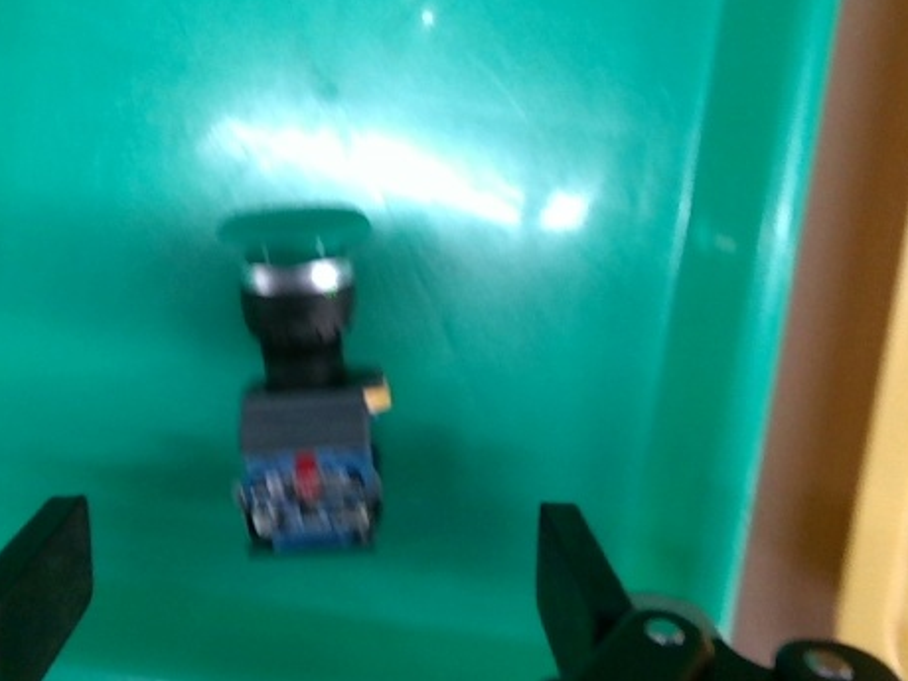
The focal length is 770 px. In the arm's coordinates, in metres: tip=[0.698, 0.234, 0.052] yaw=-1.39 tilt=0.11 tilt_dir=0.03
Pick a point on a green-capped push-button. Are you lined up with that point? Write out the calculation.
Green-capped push-button: at (304, 401)
Where the gripper would land: (326, 481)
Error right in the picture ~ -0.004 m
Error up in the picture ~ 0.020 m
Picture right, in the arm's axes = (cos(yaw), sin(yaw)) = (cos(-1.39), sin(-1.39)) = (0.180, -0.984)
Picture up, in the arm's axes = (-sin(yaw), cos(yaw)) = (0.984, 0.180)
Move = error right * picture right + error up * picture up = -0.004 * (0.180, -0.984) + 0.020 * (0.984, 0.180) = (0.019, 0.008) m
Target = tip + move = (0.698, 0.234) + (0.019, 0.008) = (0.717, 0.242) m
Distance to move = sqrt(0.019**2 + 0.008**2) = 0.021 m
Lined up (within 0.02 m)? 0.021 >= 0.02, so no
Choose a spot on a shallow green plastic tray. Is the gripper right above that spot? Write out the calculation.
Shallow green plastic tray: at (685, 162)
Where the gripper would land: (326, 481)
Error right in the picture ~ 0.103 m
Error up in the picture ~ 0.081 m
Picture right, in the arm's axes = (cos(yaw), sin(yaw)) = (cos(-1.39), sin(-1.39)) = (0.180, -0.984)
Picture up, in the arm's axes = (-sin(yaw), cos(yaw)) = (0.984, 0.180)
Move = error right * picture right + error up * picture up = 0.103 * (0.180, -0.984) + 0.081 * (0.984, 0.180) = (0.098, -0.087) m
Target = tip + move = (0.698, 0.234) + (0.098, -0.087) = (0.796, 0.147) m
Distance to move = sqrt(0.098**2 + (-0.087)**2) = 0.131 m
Lined up (within 0.02 m)? 0.131 >= 0.02, so no
